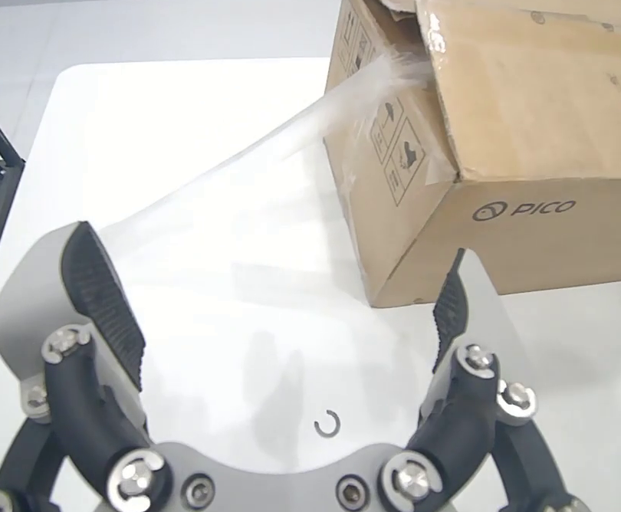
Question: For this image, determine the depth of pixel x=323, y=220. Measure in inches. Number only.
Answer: 14.2

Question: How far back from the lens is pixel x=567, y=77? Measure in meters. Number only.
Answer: 0.215

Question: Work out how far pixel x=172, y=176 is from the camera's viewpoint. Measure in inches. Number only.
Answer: 14.4

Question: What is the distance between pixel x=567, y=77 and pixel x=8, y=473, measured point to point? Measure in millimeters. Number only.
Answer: 298

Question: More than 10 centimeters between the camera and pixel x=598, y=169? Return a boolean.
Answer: True

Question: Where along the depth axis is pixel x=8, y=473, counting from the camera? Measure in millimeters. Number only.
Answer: 68

